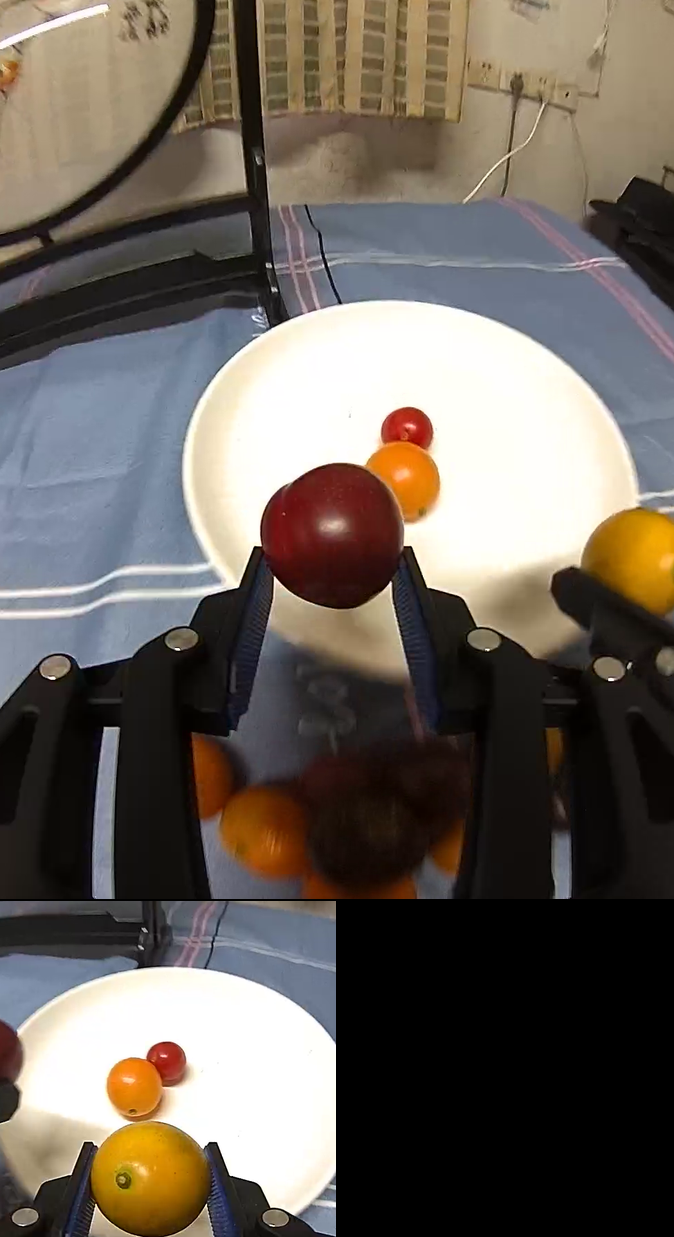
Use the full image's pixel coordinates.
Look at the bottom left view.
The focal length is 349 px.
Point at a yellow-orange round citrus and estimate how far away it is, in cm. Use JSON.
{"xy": [150, 1180], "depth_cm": 8.7}
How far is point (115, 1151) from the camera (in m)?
0.09
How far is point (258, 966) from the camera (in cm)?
39.5
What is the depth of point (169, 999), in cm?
32.4
